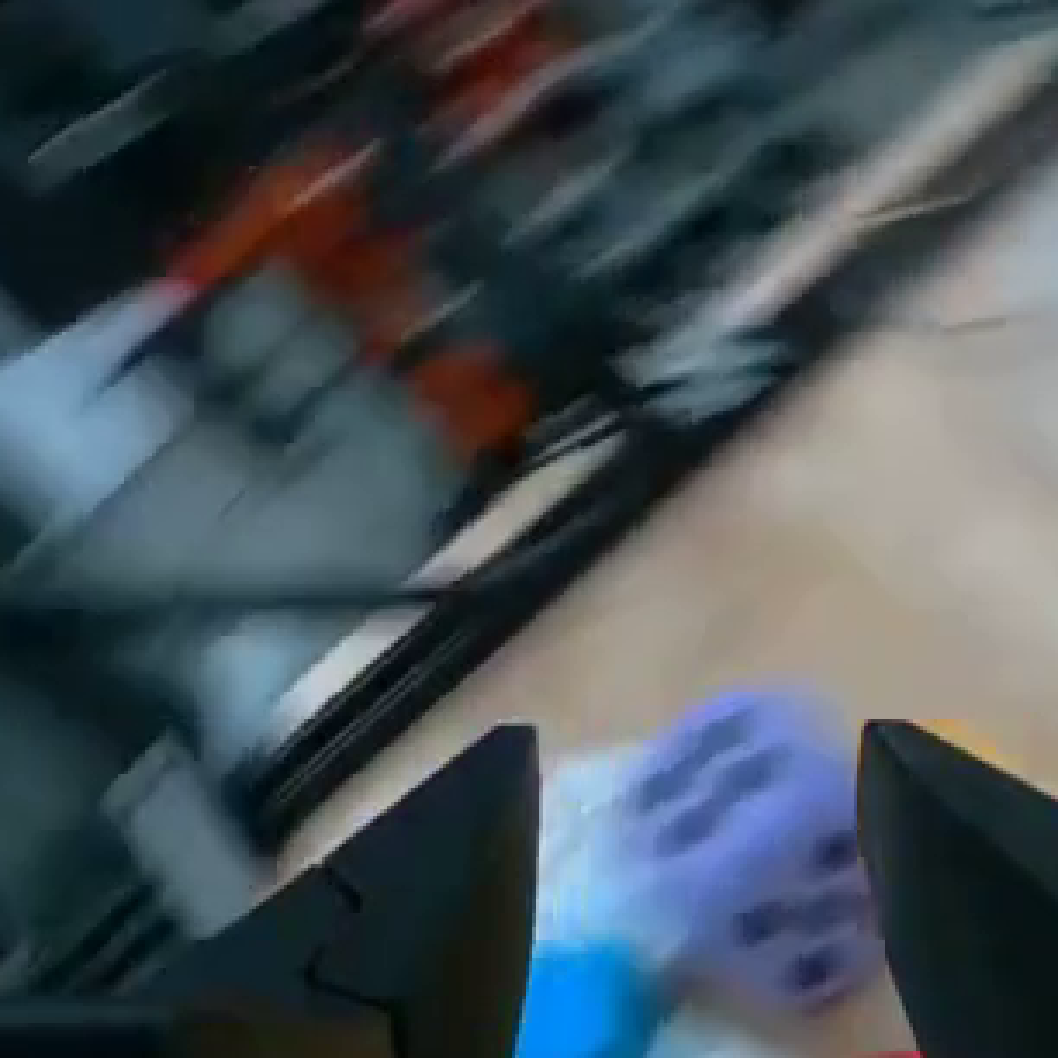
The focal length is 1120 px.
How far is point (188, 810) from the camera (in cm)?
68.4
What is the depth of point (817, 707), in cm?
48.2
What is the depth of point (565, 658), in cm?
65.3
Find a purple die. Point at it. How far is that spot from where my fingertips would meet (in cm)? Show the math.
Where the fingertips would meet: pixel (694, 765), depth ≈ 10.9 cm
Purple die: pixel (738, 824), depth ≈ 35.2 cm
Ahead = object depth − fingertip depth = 35.2 − 10.9 = 24.3 cm
Right of the fingertips ≈ 3.7 cm
Down from the fingertips ≈ 6.0 cm
Distance = √(ahead² + right² + down²) = √(24.3² + 3.7² + 6.0²) = 25.3 cm
